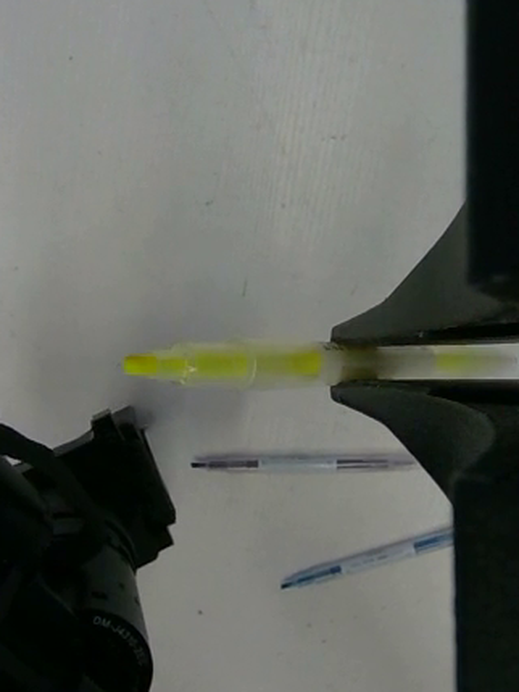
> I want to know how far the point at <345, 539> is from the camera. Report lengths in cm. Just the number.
39.9
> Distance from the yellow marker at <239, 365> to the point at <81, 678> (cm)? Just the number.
13.0
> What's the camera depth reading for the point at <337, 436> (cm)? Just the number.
38.2
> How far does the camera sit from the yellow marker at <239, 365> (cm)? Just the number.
11.0
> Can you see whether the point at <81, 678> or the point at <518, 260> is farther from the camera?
point at <81, 678>
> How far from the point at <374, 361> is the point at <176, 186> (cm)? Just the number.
26.1
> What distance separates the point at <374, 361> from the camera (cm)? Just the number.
13.0
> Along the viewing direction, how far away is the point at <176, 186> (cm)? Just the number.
36.2
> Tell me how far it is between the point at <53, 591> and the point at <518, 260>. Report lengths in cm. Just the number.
20.4
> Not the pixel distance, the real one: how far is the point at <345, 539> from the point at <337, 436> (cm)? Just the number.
7.0
